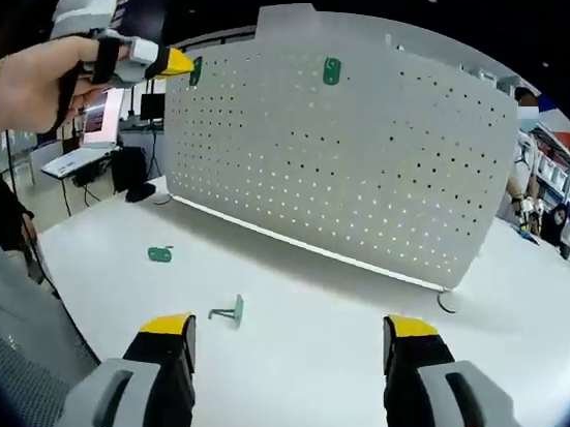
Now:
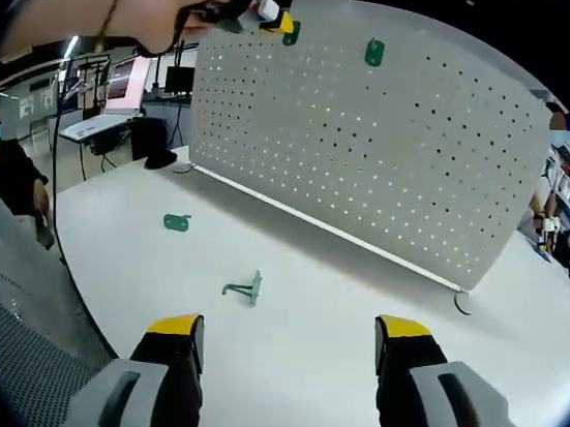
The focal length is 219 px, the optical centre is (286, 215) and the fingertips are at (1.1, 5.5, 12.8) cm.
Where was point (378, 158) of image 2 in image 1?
[345, 174]
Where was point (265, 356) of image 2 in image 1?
[254, 372]
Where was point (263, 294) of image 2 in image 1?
[247, 316]
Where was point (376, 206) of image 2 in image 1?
[348, 220]
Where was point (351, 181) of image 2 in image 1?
[321, 199]
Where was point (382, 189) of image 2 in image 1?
[352, 203]
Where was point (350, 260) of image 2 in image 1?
[327, 274]
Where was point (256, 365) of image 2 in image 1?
[246, 381]
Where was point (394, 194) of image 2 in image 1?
[365, 207]
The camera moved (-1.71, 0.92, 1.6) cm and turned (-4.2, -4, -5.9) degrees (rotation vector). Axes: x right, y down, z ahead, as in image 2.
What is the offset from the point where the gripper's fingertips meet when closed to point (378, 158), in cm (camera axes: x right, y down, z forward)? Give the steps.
In image 1: (345, 174)
Lens distortion: too large to triangulate
Depth: about 30.3 cm
Right of the camera: about 13.9 cm
Down from the camera: about -8.6 cm
From the fingertips = (right, down, depth) - fingertips = (13.9, -8.6, 30.3) - (1.1, 5.5, 12.8) = (12.8, -14.1, 17.5) cm
If I closed now, would that point be between the fingertips? no
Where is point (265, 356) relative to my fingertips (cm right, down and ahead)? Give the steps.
In image 1: (254, 372)
Lens distortion: too large to triangulate
Depth: about 18.9 cm
Right of the camera: about -2.1 cm
Down from the camera: about 14.3 cm
From the fingertips = (right, down, depth) - fingertips = (-2.1, 14.3, 18.9) - (1.1, 5.5, 12.8) = (-3.2, 8.8, 6.1) cm
If I closed now, would that point be between the fingertips? no
